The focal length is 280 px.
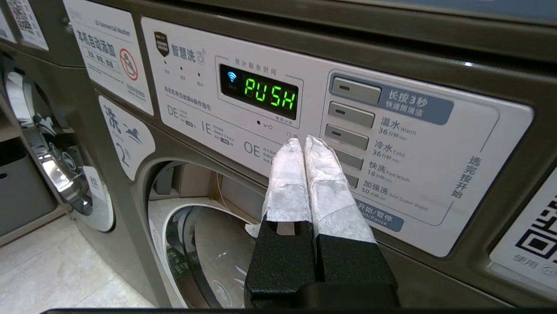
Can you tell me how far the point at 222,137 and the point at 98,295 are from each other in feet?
3.769

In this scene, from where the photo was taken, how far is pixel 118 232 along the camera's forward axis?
31.05 inches

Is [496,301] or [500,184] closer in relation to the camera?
[500,184]

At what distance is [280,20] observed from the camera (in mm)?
179

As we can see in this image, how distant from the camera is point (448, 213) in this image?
166 millimetres

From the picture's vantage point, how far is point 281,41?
0.178m

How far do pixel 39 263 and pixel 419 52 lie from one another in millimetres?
1543

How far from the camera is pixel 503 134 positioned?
132 millimetres

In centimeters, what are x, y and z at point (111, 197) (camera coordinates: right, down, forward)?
(-40.4, 10.2, 67.5)

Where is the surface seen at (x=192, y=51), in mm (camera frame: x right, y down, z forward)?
(-70, -84, 228)

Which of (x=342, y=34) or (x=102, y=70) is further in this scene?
(x=102, y=70)

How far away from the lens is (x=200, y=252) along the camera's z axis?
56.9 centimetres

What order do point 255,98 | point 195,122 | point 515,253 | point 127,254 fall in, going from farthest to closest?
point 127,254, point 195,122, point 255,98, point 515,253

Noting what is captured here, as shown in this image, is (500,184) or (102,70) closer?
(500,184)

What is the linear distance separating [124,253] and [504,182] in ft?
3.221

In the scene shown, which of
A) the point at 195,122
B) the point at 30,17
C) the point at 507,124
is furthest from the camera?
the point at 30,17

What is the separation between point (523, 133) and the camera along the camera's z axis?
12.8 cm

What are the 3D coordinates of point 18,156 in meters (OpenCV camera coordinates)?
(-1.079, 0.009, 1.151)

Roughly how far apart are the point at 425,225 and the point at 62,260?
1.454 meters

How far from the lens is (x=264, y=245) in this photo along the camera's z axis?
8.3cm

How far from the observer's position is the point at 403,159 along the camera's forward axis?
16.6cm

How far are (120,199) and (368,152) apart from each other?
65.8 centimetres

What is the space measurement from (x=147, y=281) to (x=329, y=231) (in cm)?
97.2
